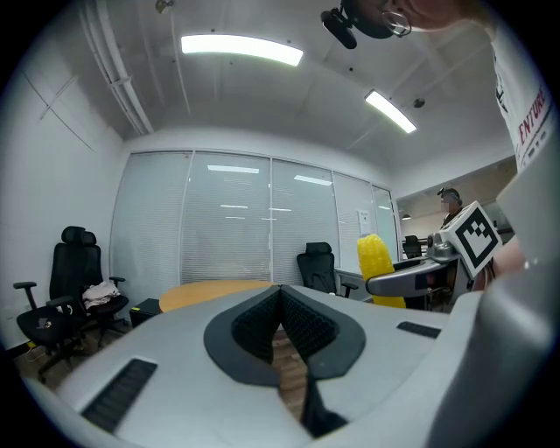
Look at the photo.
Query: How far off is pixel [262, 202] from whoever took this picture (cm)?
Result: Approximately 166.8 cm.
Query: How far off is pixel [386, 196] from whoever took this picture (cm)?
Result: Approximately 263.3 cm.
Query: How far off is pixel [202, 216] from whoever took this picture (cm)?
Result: Approximately 142.7 cm.
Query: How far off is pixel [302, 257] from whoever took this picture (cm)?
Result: Approximately 160.8 cm.
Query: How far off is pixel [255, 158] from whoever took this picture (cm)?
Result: Approximately 174.1 cm.
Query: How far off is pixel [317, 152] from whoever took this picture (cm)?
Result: Approximately 211.4 cm.
